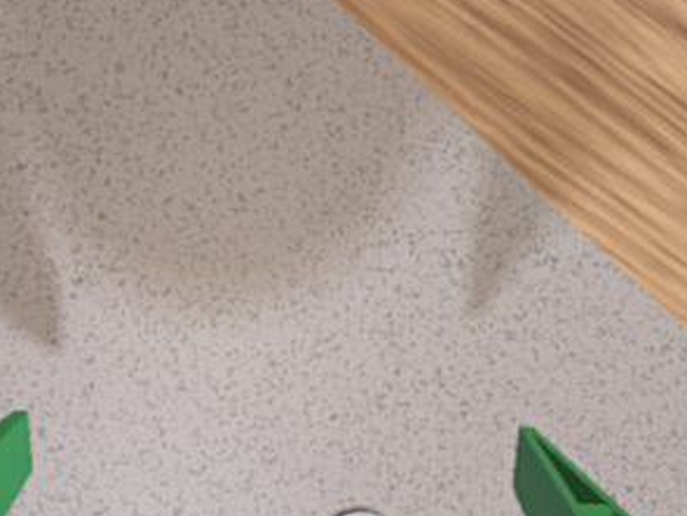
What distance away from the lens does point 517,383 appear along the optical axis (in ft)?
0.674

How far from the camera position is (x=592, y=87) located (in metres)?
0.203

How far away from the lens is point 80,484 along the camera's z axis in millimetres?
183

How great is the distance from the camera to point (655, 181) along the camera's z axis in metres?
0.209

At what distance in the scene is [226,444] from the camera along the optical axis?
190 millimetres

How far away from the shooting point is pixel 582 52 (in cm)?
20.1

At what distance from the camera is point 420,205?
195mm

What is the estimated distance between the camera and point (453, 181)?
197mm

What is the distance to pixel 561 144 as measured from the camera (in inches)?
7.96
